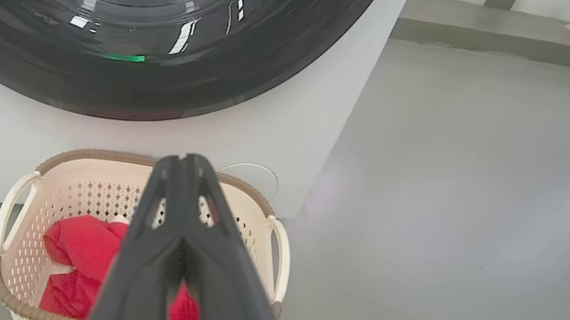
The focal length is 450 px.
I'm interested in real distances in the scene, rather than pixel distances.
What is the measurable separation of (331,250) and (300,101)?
0.27 m

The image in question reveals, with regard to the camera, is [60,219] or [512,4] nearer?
[60,219]

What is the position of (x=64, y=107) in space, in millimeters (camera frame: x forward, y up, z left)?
(430, 51, 227)

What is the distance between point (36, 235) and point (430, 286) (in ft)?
1.80

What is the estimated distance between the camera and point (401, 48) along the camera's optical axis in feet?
4.54

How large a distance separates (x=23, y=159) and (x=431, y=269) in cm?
60.4

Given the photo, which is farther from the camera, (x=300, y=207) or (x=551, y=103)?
(x=551, y=103)

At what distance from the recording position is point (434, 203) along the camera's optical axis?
0.88m

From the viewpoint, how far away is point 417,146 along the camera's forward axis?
3.272 ft

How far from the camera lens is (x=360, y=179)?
864 mm

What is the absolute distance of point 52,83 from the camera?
1.328ft

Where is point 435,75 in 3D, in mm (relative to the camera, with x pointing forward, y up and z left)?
(1301, 232, -399)

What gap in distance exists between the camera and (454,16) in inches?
62.21

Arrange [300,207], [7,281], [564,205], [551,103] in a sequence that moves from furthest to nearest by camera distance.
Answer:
1. [551,103]
2. [564,205]
3. [300,207]
4. [7,281]

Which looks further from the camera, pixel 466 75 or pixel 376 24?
pixel 466 75

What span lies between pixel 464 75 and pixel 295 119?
942 mm

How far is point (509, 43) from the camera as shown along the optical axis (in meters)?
1.57

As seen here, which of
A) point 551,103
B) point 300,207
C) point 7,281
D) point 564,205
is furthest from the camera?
point 551,103

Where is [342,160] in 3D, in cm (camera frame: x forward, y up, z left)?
(89.1, 0.2, -10.4)

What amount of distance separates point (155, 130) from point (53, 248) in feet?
0.62

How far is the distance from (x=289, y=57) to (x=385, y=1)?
123mm

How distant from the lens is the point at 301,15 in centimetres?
42.0

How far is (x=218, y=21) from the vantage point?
1.417 ft
